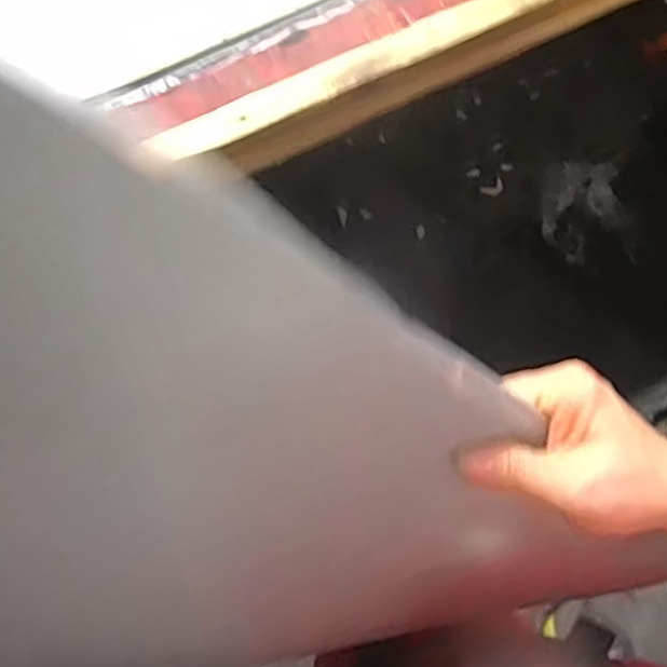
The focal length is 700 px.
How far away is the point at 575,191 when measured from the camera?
136.4 centimetres

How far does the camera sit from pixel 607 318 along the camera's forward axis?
4.530ft

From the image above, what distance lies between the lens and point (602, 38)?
138.4 cm

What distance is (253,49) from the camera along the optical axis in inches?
23.68

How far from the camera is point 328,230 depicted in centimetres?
145.1

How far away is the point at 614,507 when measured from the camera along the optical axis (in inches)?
13.14

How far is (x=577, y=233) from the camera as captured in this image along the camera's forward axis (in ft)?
4.501

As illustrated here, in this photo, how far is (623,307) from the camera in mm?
1374

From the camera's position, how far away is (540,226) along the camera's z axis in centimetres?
141.5
